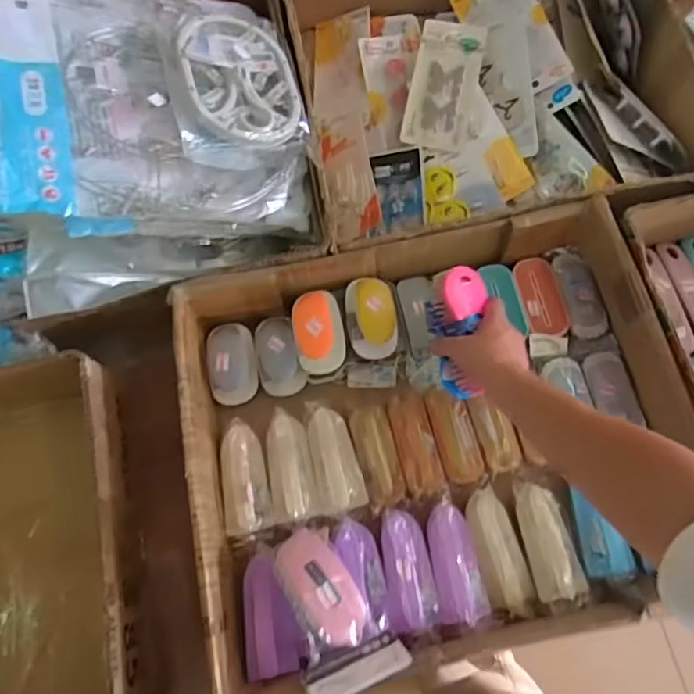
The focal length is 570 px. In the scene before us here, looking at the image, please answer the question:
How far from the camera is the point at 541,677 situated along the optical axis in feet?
3.967

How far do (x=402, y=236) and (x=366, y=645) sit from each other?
1.605 ft

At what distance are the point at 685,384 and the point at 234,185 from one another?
59.7 centimetres

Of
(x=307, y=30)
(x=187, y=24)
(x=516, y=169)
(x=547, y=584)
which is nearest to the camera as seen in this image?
(x=547, y=584)

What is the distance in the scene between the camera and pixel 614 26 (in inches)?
34.21

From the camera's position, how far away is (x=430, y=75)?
84.8 cm

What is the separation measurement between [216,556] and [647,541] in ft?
1.493

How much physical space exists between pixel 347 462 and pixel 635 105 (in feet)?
2.196

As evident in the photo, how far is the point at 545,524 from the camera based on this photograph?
0.681 m

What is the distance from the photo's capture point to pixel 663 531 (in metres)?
0.391

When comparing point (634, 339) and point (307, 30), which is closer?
point (634, 339)

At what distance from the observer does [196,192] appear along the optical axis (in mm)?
707

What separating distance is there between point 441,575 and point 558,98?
712mm

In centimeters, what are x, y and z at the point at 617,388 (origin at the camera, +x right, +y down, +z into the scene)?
(36.4, 5.5, 74.5)

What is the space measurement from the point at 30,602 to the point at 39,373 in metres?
0.289

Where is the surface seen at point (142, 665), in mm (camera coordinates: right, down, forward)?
(-241, 379, 705)

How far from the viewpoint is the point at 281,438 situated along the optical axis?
73.6 cm

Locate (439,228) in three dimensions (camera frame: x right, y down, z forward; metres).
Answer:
(0.124, -0.157, 0.754)

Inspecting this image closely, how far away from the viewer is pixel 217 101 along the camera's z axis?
74.4 cm

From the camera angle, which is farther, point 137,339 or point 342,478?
point 137,339

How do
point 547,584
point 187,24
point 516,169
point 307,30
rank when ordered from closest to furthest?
point 547,584 → point 187,24 → point 516,169 → point 307,30

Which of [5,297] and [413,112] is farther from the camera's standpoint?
[413,112]

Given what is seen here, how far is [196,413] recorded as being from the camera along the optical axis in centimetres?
71.3
